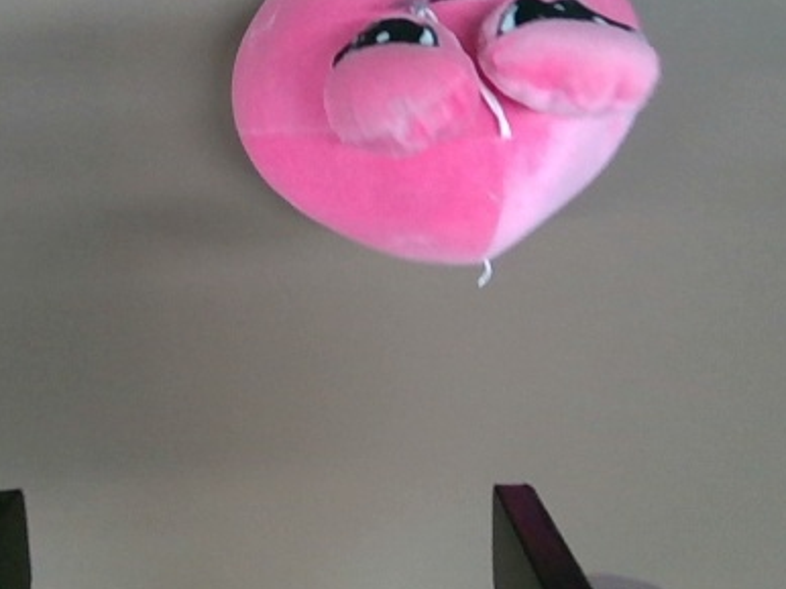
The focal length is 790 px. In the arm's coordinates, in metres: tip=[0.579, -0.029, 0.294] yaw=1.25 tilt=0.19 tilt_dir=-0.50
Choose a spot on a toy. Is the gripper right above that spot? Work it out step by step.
Toy: at (430, 109)
Where the gripper would land: (299, 208)
Gap right in the image ≈ 0.046 m
Gap up in the image ≈ 0.065 m
Image right, in the arm's axes = (cos(yaw), sin(yaw)) = (cos(1.25), sin(1.25)) = (0.315, 0.949)
Image up, in the arm's axes = (-sin(yaw), cos(yaw)) = (-0.949, 0.315)
Move = gap right * image right + gap up * image up = 0.046 * (0.315, 0.949) + 0.065 * (-0.949, 0.315) = (-0.047, 0.064) m
Goal = tip + move = (0.579, -0.029) + (-0.047, 0.064) = (0.532, 0.035) m
Distance to move = sqrt((-0.047)^2 + 0.064^2) = 0.079 m
Lined up (within 0.02 m)? 0.079 >= 0.02, so no
